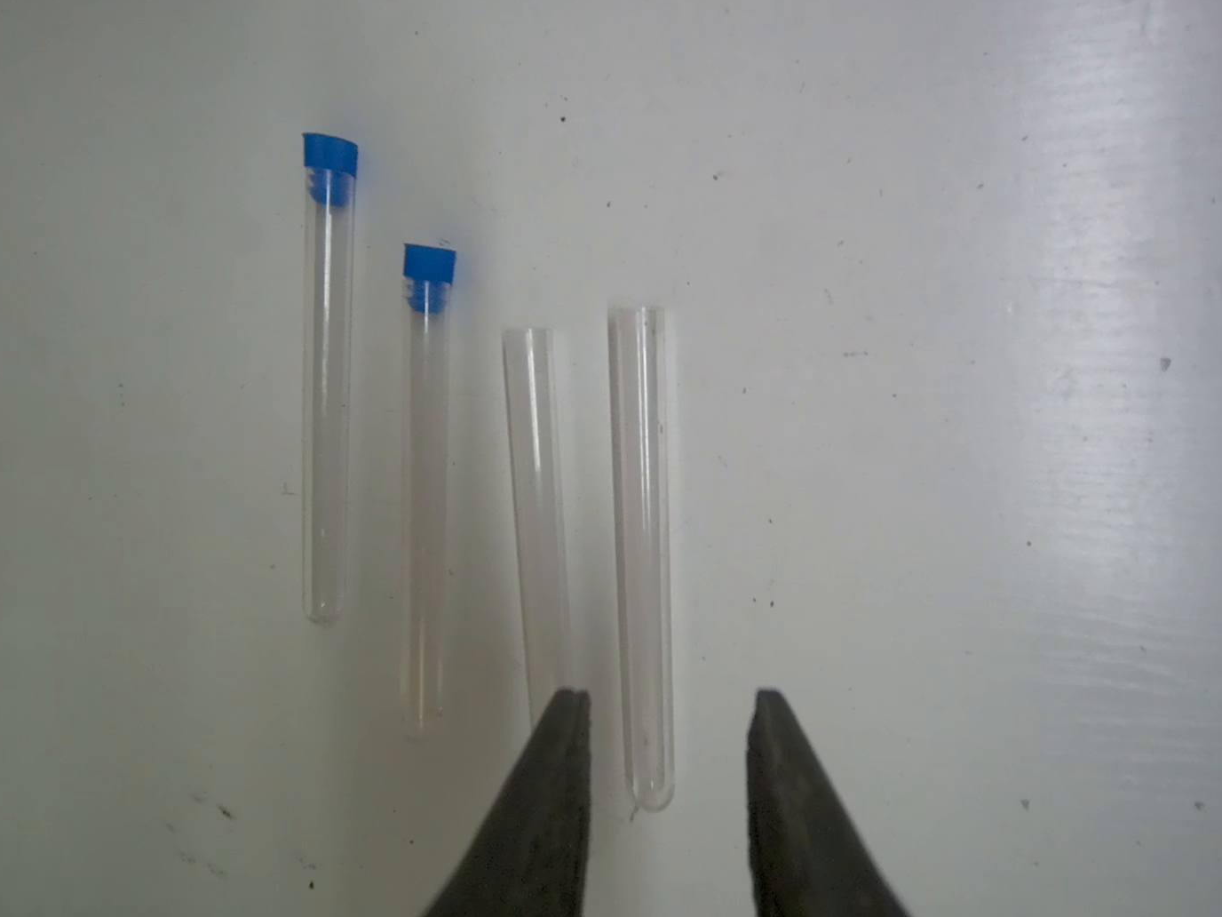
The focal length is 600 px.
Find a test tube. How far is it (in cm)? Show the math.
Position in the image: (329, 155)
Opposite edges: (329, 621), (330, 136)
Apparent size = √((330 − 329)² + (621 − 136)²) = 485 px
Real size ≈ 16.3 cm
Depth = focal length × real size / apparent size = 600 × 16.3 / 485 = 20.2 cm
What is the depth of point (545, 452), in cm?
20.1
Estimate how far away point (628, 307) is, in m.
0.192
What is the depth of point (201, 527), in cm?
23.4
